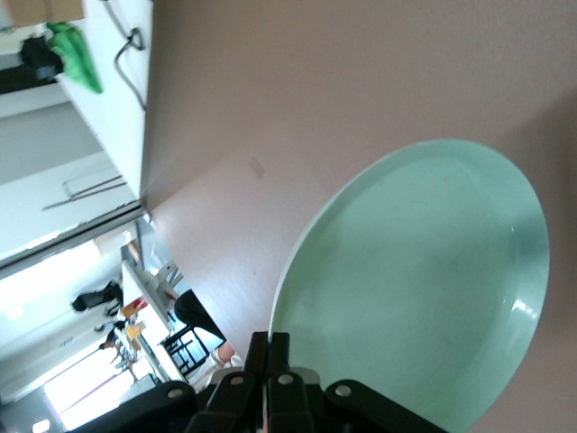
distance camera to point (240, 124)	468 mm.
the pale green plate located at (424, 289) distance from lens	200 mm.
point (337, 99) camera range	330 mm.
camera range to point (394, 76)	279 mm.
point (94, 121) z distance from camera	998 mm.
camera-to-point (297, 314) distance	172 mm.
less depth (point (208, 269) vs point (194, 285))	Point (208, 269).
point-to-point distance point (394, 76)–the pale green plate located at (424, 289)	174 mm.
